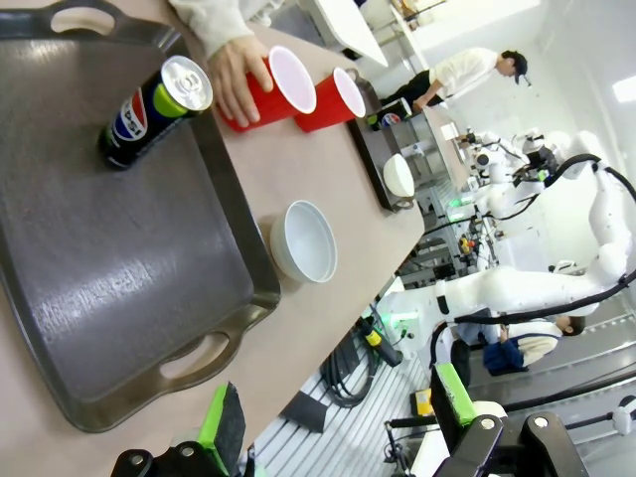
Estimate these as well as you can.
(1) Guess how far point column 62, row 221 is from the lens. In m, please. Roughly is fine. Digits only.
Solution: 0.25
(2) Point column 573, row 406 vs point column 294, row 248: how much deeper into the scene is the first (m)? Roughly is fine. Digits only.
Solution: 1.94
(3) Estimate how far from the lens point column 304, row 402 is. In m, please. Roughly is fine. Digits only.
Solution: 0.64
